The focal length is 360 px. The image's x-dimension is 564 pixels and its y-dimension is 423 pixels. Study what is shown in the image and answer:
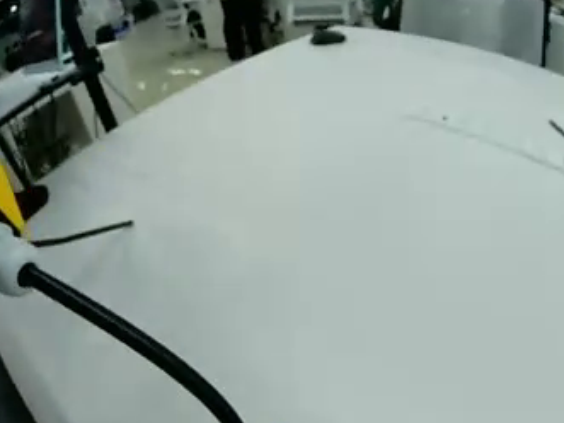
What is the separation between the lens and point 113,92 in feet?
6.16

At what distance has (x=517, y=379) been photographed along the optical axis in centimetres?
19.5

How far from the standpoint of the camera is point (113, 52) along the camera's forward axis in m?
1.79

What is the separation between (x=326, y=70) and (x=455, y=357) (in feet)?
2.03

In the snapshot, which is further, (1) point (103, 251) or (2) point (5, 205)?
(1) point (103, 251)

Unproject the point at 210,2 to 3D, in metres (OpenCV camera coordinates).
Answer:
(-0.735, -2.472, 3.657)

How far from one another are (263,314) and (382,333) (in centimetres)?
9.1

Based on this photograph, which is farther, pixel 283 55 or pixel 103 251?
pixel 283 55

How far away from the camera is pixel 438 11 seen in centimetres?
93.2

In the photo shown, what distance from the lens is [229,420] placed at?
97mm

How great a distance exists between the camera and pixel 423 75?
65.1 centimetres

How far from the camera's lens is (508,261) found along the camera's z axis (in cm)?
27.8

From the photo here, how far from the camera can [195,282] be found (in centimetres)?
29.9

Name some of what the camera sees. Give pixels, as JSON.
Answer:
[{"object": "cable", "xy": [142, 347]}]

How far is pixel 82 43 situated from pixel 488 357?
0.82 m

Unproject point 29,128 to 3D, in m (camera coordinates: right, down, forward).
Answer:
(-1.676, -0.633, 1.981)

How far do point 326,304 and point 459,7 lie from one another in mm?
1077

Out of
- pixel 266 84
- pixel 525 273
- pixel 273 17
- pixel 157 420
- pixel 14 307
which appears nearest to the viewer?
pixel 157 420
